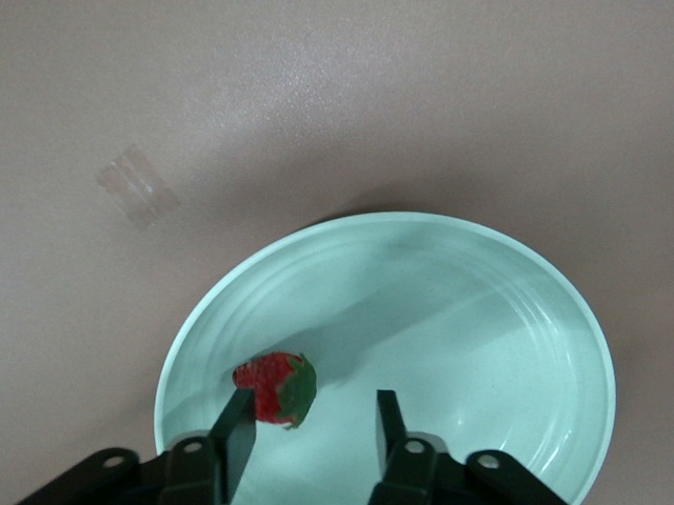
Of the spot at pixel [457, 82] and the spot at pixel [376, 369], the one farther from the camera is the spot at pixel [376, 369].
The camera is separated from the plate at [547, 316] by 0.177 meters.
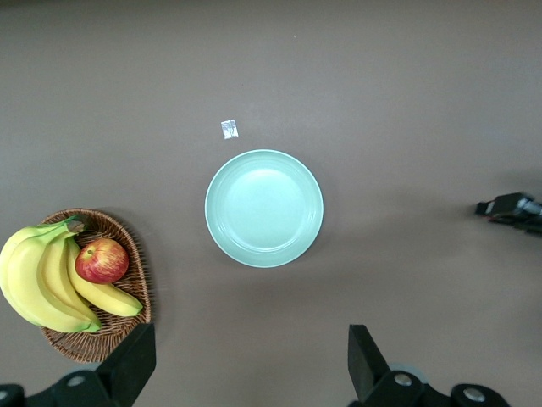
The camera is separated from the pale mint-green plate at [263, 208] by 0.567 meters.
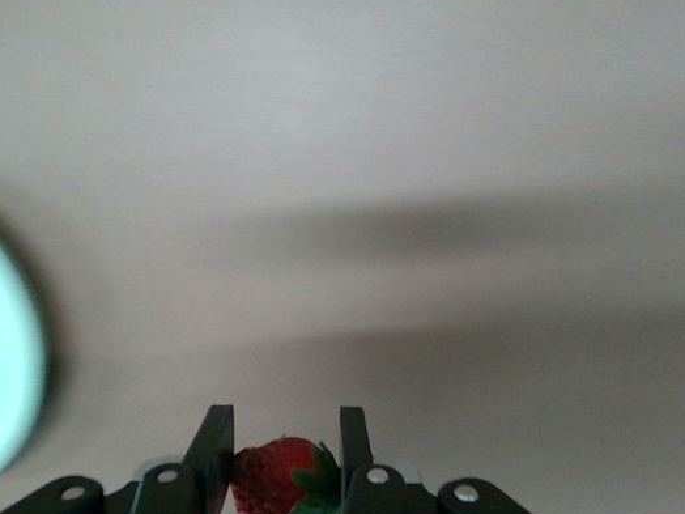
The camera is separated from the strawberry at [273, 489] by 0.137 meters.
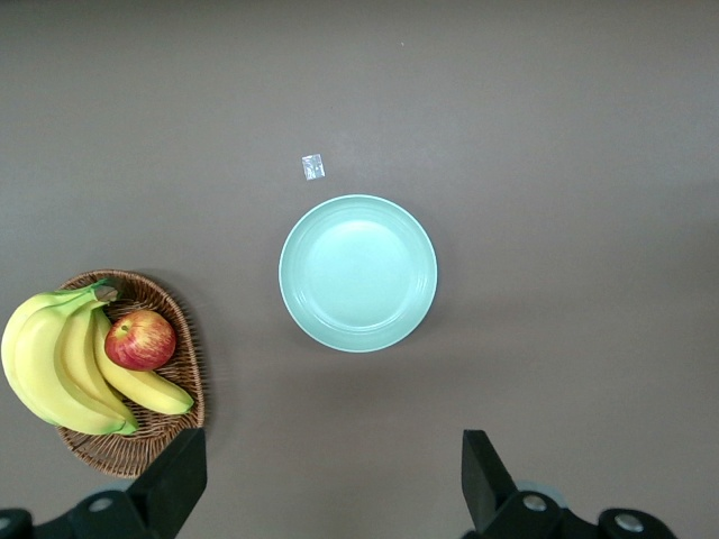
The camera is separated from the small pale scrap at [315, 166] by 0.555 meters.
